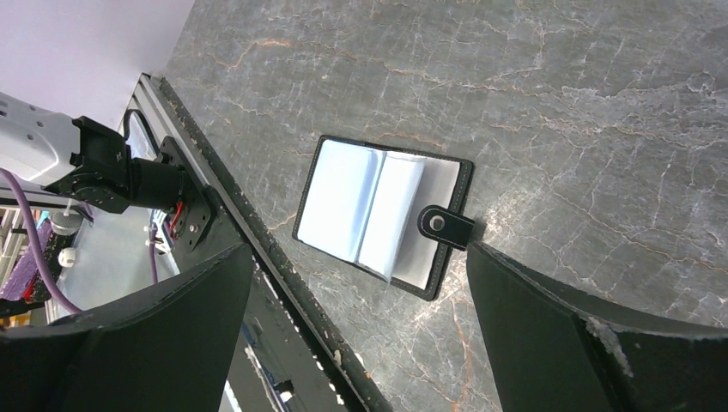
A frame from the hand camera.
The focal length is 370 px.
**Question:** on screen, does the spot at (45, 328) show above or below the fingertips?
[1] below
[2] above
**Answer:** 1

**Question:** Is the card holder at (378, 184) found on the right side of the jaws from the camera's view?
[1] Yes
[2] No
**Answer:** 1

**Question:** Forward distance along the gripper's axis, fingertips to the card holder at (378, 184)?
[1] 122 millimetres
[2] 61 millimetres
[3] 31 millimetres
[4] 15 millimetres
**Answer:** 1

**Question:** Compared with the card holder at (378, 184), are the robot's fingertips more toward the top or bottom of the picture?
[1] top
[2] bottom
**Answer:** 2

